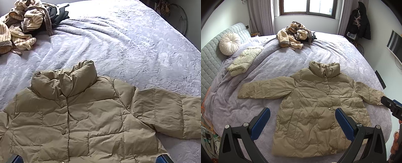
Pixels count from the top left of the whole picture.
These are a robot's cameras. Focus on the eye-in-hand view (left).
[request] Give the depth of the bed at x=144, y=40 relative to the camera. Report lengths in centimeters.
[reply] 79.8 centimeters
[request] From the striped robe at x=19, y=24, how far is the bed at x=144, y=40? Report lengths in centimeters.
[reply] 80.6 centimeters
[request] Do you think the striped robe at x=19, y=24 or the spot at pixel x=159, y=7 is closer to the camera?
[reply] the striped robe at x=19, y=24
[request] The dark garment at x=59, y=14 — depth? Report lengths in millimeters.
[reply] 1062 millimeters
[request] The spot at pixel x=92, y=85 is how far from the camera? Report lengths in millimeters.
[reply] 537 millimeters
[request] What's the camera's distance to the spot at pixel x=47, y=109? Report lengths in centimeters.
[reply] 50.4 centimeters
